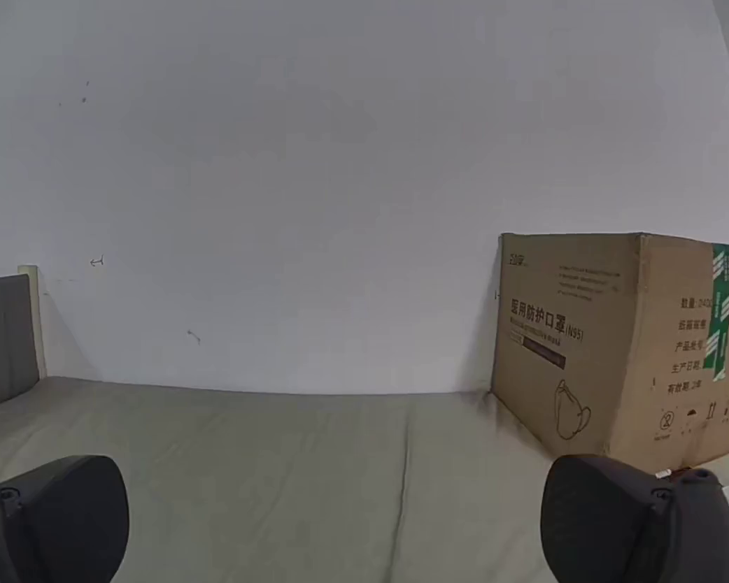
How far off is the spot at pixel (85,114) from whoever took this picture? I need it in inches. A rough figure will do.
roughly 39 in

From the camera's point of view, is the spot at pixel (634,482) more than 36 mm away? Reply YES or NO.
YES

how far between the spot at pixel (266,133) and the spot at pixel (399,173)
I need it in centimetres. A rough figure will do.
roughly 40 cm

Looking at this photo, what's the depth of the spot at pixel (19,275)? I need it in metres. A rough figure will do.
roughly 0.93 m

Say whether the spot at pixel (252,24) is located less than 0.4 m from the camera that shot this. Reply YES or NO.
NO

